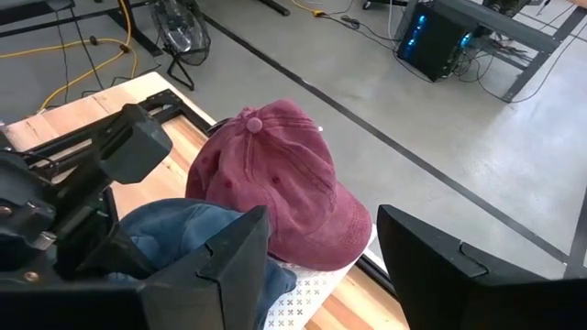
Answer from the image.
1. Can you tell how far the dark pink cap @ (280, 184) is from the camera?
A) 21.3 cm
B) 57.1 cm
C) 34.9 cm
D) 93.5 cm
C)
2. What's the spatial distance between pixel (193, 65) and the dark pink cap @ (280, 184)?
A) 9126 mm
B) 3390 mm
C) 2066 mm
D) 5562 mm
C)
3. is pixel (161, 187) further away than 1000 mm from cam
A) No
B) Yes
A)
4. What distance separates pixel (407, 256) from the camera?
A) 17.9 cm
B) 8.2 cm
B)
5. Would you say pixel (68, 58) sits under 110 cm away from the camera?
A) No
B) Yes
A)
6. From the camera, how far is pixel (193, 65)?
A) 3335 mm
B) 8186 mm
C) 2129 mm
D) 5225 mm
C)
